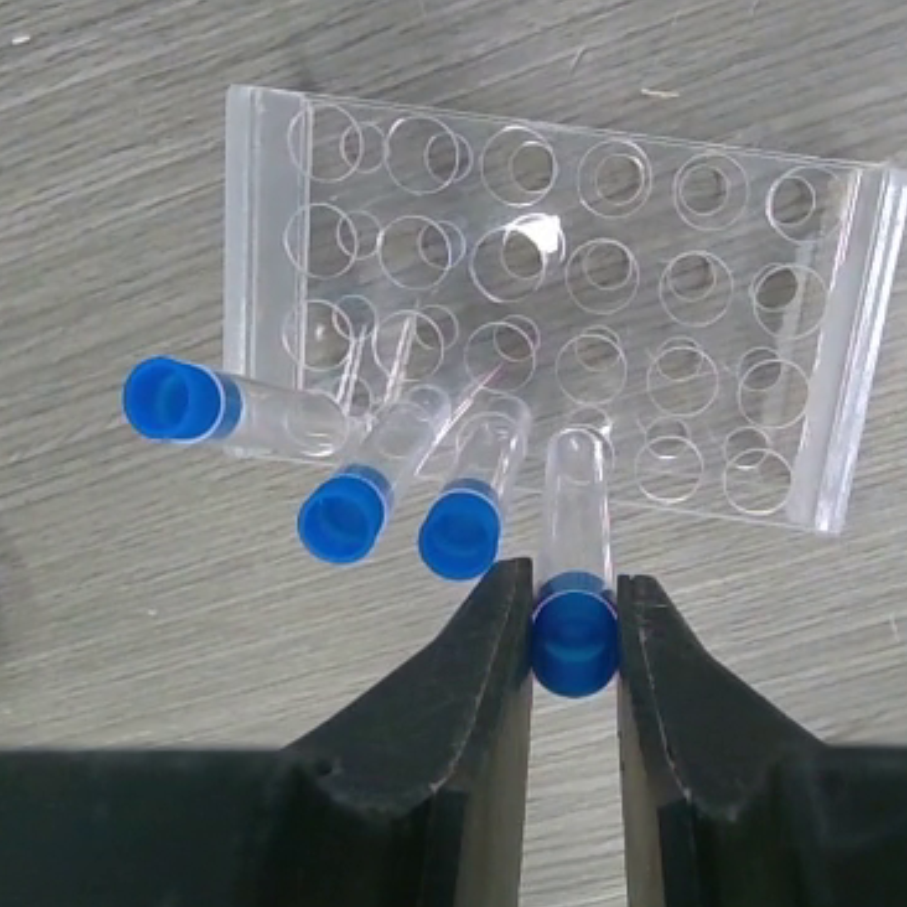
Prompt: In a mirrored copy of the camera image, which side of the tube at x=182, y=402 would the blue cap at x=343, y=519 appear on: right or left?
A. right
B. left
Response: B. left

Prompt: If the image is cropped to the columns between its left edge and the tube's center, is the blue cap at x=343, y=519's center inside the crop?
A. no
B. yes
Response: A. no

